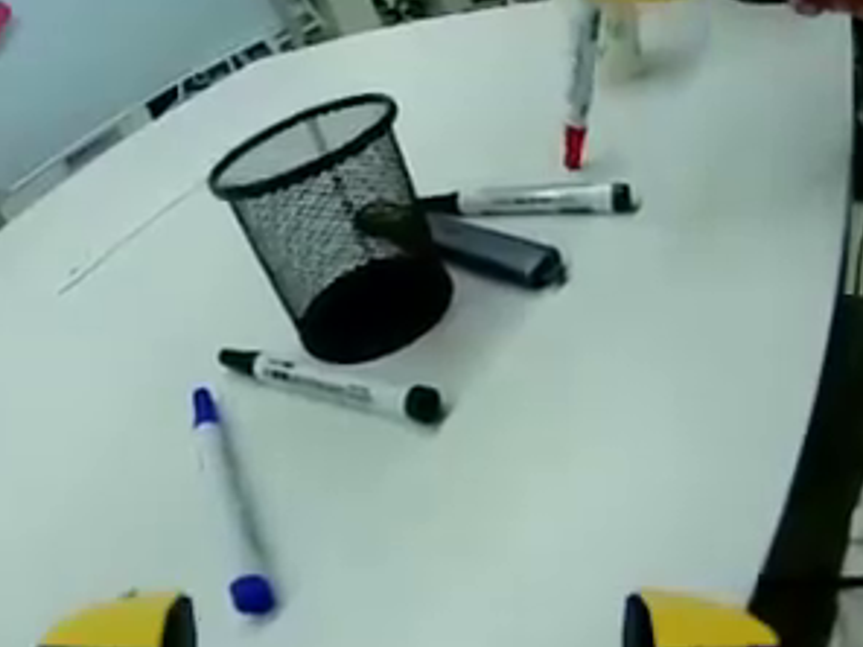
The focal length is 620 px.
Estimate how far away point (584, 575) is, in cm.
16.4
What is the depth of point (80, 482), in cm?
28.0
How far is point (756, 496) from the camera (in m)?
0.16
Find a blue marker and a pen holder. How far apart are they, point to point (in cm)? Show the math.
Blue marker: pixel (252, 593), depth: about 18.4 cm
Pen holder: pixel (362, 292), depth: about 26.2 cm
Gap in the image plane: about 10.6 cm
Depth gap = 26.2 - 18.4 = 7.8 cm
Straight-line distance = sqrt(gap in the image plane^2 + depth gap^2) = sqrt(10.6^2 + 7.8^2) = 13.2 cm
